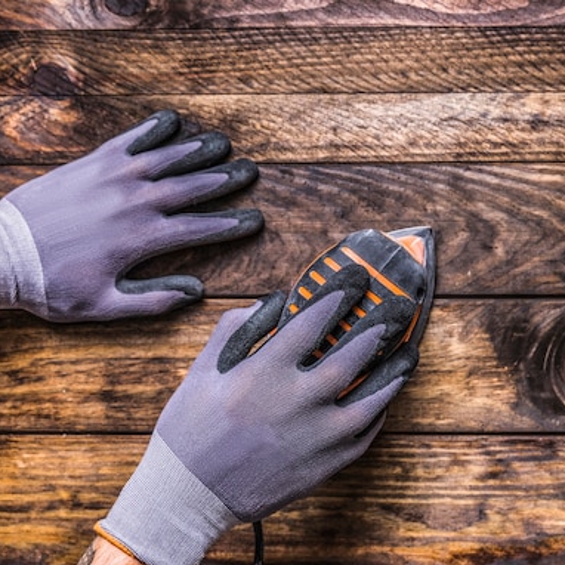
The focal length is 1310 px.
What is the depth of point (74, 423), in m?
0.846
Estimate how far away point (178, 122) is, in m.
0.842
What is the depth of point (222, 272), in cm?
84.7
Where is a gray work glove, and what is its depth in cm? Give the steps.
Position in the image: (259, 422)
Edge pixels: (123, 549), (398, 298)
Apparent span = √((398 - 123)² + (549 - 298)²) = 372 px
Real span ≈ 22.5 cm
Distance from the camera = focal length × real span / apparent span = 1310 × 22.5 / 372 = 79.2 cm
